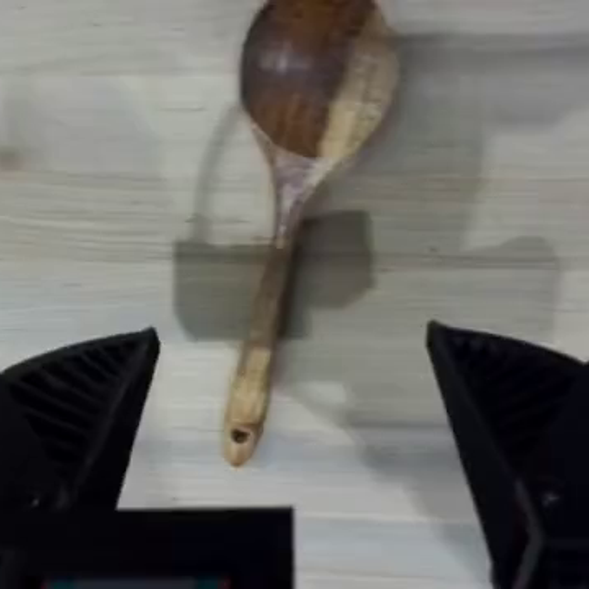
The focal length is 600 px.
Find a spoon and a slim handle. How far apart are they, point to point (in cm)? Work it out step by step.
Spoon: pixel (318, 58), depth ≈ 26.0 cm
Slim handle: pixel (249, 391), depth ≈ 30.9 cm
Offset in the image plane ≈ 15.7 cm
Depth offset = 30.9 - 26.0 = 4.9 cm
Distance = sqrt(offset in the image plane^2 + depth offset^2) = sqrt(15.7^2 + 4.9^2) = 16.4 cm
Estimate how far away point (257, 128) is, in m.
0.278
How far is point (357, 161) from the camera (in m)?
0.287
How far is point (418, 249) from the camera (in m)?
0.296
